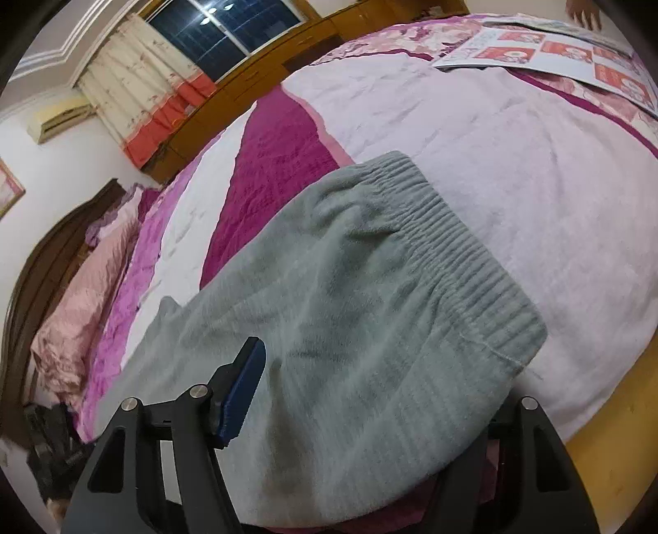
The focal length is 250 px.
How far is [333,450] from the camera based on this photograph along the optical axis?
8.8 centimetres

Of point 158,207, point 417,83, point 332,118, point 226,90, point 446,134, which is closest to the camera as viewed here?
point 446,134

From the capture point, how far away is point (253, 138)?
483 millimetres

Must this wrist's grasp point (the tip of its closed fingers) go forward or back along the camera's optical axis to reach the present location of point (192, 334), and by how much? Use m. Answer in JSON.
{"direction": "forward", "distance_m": 0.047}

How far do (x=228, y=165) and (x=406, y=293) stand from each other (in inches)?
20.11

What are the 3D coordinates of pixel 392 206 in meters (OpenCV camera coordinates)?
(0.029, -0.032, 0.109)

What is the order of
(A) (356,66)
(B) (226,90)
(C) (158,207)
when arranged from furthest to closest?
1. (B) (226,90)
2. (C) (158,207)
3. (A) (356,66)

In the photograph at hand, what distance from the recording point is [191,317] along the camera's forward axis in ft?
0.603

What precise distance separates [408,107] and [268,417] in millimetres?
260

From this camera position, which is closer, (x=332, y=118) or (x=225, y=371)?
(x=225, y=371)

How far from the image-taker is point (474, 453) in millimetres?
47

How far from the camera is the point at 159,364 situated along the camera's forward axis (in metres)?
0.204

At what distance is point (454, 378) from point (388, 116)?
223 mm

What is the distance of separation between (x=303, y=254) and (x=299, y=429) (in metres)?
0.088

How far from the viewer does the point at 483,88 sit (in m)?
0.143

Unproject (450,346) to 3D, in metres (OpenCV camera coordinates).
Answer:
(0.043, 0.025, 0.081)

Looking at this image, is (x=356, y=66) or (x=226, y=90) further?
(x=226, y=90)

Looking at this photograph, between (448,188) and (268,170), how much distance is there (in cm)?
23.7

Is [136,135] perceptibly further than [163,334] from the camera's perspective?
Yes

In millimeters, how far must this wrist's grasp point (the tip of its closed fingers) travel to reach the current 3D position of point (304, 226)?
65

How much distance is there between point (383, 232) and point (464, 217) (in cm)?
4.3

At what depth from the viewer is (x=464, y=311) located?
8.3 cm

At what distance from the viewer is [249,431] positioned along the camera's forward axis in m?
0.114

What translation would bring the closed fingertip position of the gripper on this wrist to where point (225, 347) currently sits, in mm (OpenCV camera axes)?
(-69, 10, 22)

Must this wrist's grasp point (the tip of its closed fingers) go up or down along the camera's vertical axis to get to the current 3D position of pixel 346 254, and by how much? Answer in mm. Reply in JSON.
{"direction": "up", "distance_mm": 46}

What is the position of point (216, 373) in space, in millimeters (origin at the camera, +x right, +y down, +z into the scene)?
(-44, 38, 87)

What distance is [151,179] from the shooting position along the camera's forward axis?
200.6cm
